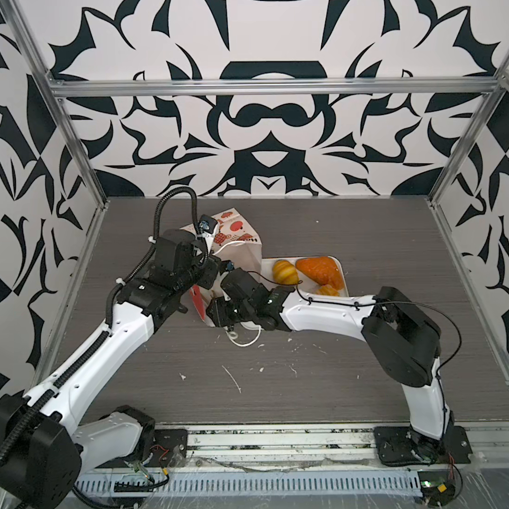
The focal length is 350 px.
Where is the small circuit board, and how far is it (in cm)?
(435, 485), 71.5 cm
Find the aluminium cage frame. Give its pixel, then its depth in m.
(505, 85), 0.902 m
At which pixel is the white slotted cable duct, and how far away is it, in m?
(376, 484), 0.713 m
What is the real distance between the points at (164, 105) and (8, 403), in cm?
82.8
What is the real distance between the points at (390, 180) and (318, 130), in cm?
33.5
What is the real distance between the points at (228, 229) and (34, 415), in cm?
62.3
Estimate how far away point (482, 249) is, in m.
1.036
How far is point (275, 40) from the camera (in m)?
0.879
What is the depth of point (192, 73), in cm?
94.1
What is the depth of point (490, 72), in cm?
93.9
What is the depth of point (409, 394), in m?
0.589
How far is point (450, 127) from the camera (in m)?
1.063
